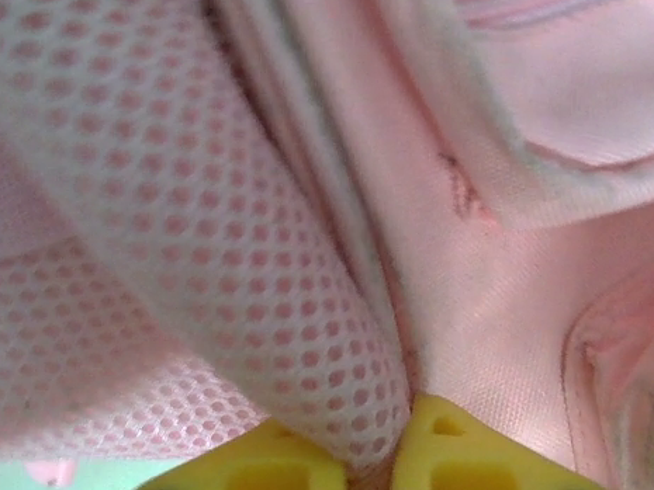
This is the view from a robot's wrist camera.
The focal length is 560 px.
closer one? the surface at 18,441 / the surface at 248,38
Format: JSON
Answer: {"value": "surface at 248,38"}
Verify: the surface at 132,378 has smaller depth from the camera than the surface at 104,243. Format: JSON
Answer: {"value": false}
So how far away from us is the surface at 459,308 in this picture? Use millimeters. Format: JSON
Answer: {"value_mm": 101}
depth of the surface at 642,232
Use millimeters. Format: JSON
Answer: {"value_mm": 100}
